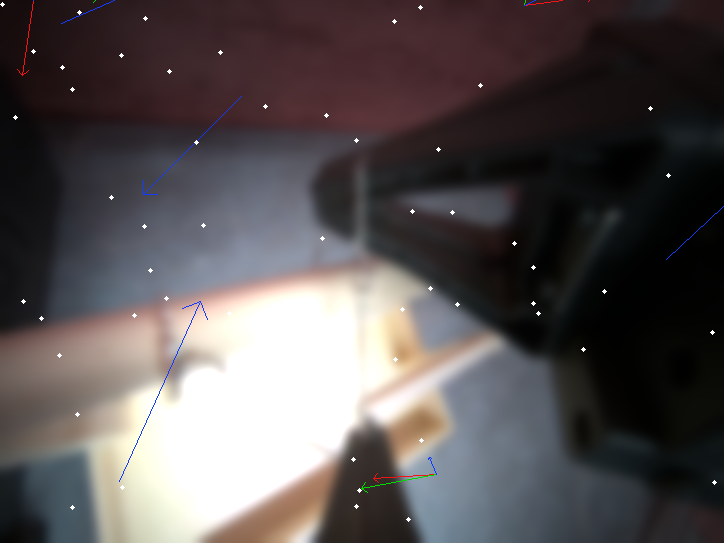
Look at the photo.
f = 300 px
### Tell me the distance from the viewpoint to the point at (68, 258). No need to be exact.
Looks like 27 cm.

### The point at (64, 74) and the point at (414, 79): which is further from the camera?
The more distant is the point at (414, 79).

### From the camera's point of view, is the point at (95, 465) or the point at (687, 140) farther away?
Farther: the point at (95, 465)

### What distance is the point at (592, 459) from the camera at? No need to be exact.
About 6 cm from the camera.

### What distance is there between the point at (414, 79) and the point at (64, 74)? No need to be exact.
Straight line: 41 cm.

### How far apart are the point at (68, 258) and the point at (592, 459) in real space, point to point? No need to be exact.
It comes to 37 cm.

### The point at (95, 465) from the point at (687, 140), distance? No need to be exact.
roughly 31 cm

